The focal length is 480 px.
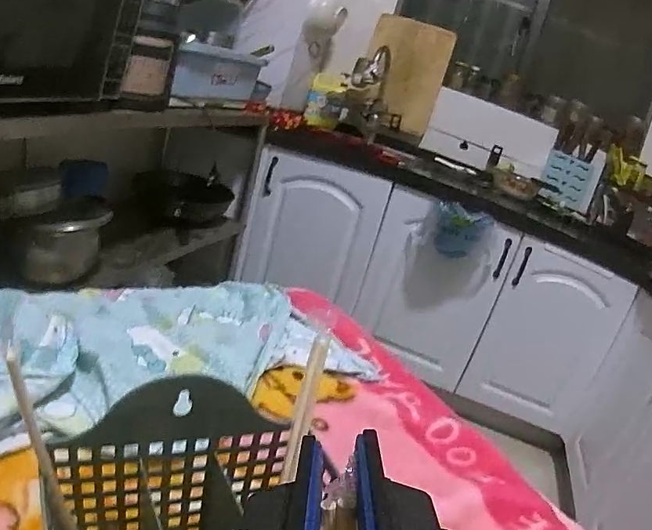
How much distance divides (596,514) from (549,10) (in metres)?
1.90

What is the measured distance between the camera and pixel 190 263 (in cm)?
157.3

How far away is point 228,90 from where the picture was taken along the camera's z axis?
1.29 metres

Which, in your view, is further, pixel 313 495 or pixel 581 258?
pixel 581 258

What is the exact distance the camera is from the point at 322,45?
6.099 ft

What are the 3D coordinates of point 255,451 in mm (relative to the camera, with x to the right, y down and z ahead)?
(-47, 122, 299)

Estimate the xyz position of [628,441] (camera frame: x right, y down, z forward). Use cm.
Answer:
(77.9, 42.3, 100.3)

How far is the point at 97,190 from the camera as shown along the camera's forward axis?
41.35 inches

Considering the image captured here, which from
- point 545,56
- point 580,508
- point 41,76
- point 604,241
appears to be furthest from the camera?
point 545,56

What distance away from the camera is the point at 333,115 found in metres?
1.90

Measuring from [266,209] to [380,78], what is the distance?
1.962ft

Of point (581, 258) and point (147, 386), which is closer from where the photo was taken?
point (147, 386)

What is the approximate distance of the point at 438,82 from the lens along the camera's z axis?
1.79 meters

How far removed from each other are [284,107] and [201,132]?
383 mm

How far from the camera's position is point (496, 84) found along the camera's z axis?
5.871ft

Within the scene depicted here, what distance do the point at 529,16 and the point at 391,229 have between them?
1237 millimetres

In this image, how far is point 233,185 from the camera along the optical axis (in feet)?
5.05

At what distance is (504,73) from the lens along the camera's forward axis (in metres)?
1.83

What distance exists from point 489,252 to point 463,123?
0.70 m

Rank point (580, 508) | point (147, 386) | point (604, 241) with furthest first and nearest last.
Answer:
point (604, 241)
point (580, 508)
point (147, 386)

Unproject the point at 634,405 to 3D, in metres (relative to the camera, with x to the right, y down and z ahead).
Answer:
(0.815, 0.340, 1.046)

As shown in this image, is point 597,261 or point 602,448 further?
point 597,261

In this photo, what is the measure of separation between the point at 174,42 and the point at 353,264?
33.93 inches
